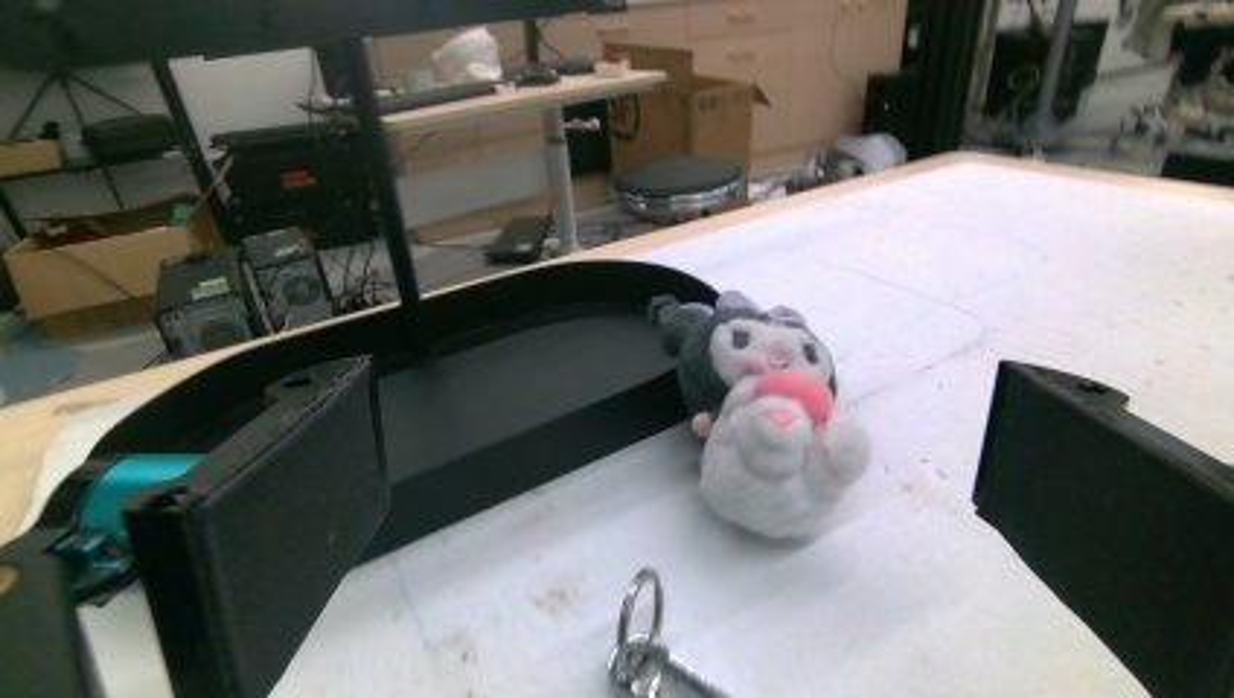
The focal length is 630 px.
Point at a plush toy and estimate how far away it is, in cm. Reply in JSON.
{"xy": [787, 449], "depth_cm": 19.9}
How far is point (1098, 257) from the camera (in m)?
0.426
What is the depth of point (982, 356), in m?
0.328
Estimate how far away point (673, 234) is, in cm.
59.2
